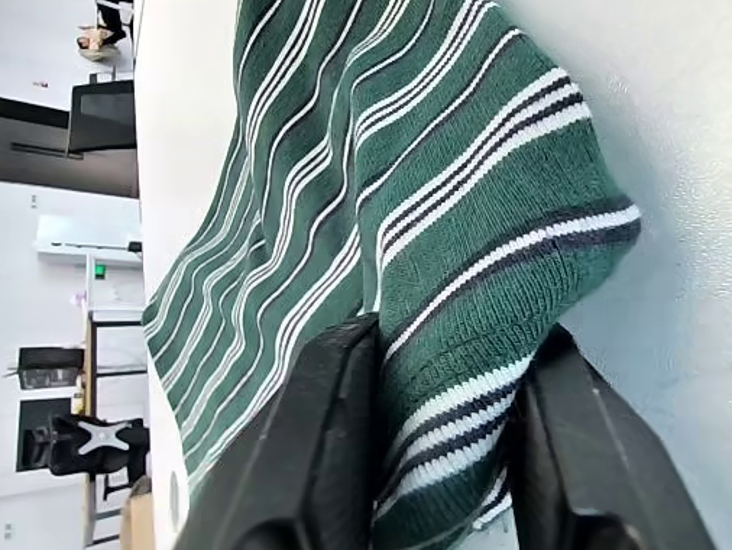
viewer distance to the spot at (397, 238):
10 centimeters
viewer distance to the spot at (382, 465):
7 centimeters
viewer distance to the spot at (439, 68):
11 centimeters
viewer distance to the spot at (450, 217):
8 centimeters
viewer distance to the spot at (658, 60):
8 centimeters
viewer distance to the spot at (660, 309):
8 centimeters
